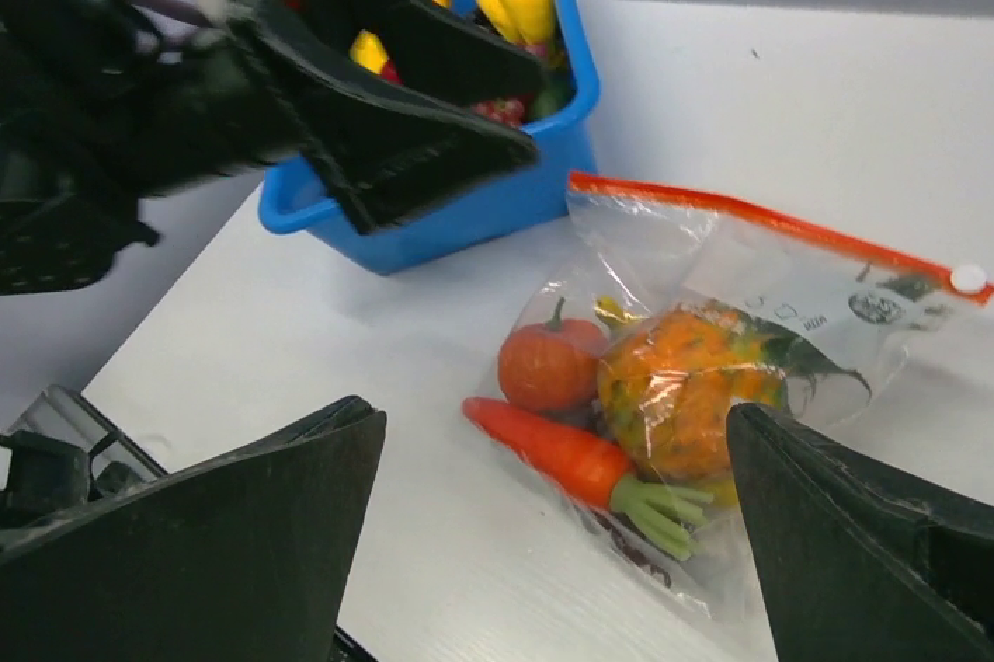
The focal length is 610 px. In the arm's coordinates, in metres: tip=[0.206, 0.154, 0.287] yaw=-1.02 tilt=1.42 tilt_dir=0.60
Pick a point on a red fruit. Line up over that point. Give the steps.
Red fruit: pixel (552, 349)
Where the gripper would land: (701, 580)
Gap right in the picture ~ -0.070 m
Gap up in the picture ~ 0.134 m
Picture right, in the arm's axes = (cos(yaw), sin(yaw)) = (cos(-1.02), sin(-1.02)) = (0.523, -0.852)
Picture up, in the arm's axes = (-sin(yaw), cos(yaw)) = (0.852, 0.523)
Move = gap right * picture right + gap up * picture up = -0.070 * (0.523, -0.852) + 0.134 * (0.852, 0.523) = (0.078, 0.130) m
Target = tip + move = (0.206, 0.154) + (0.078, 0.130) = (0.284, 0.284) m
Distance to move = sqrt(0.078**2 + 0.130**2) = 0.152 m
Lined up to begin with (within 0.02 m)? 0.152 >= 0.02, so no
